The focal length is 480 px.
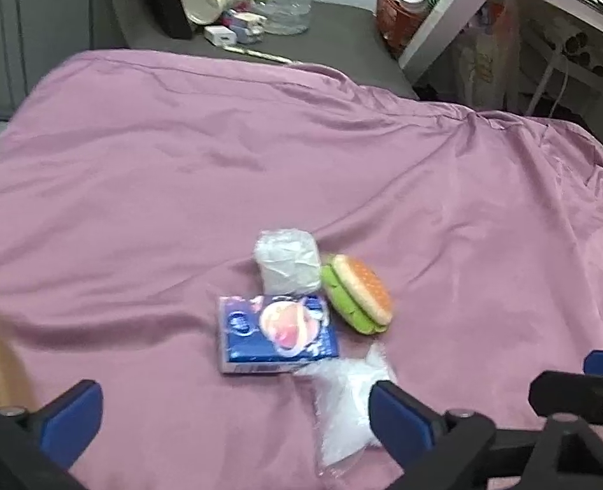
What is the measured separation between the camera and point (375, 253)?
0.393 m

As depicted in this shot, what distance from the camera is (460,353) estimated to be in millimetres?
337

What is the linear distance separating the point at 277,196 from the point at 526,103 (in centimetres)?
81.5

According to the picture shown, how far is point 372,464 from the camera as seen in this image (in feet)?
0.867

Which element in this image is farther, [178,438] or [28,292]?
[28,292]

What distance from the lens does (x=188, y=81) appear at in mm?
509

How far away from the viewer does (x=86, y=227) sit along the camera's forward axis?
34.3 cm

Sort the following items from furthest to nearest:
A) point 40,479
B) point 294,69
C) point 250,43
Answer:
point 250,43 → point 294,69 → point 40,479

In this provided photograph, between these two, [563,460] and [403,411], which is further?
[403,411]

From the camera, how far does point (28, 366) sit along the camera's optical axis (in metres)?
0.260

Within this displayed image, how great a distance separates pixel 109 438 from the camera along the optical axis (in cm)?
24.6

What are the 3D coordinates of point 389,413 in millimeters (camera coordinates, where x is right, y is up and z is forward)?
(25, -45, 123)

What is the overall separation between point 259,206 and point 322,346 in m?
0.148

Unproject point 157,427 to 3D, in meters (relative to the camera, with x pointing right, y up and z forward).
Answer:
(-0.084, -0.108, 0.259)

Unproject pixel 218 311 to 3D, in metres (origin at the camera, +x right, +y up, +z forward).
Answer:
(-0.056, -0.045, 0.318)

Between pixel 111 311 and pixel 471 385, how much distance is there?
10.12 inches

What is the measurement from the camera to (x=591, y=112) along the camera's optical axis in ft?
3.211

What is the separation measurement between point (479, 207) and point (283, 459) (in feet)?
1.078

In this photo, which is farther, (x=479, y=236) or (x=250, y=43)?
(x=250, y=43)

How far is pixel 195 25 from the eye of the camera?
0.732 meters

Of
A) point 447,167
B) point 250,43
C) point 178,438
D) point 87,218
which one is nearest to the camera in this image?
point 178,438

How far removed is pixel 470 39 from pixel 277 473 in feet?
3.005

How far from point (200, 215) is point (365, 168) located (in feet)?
0.575
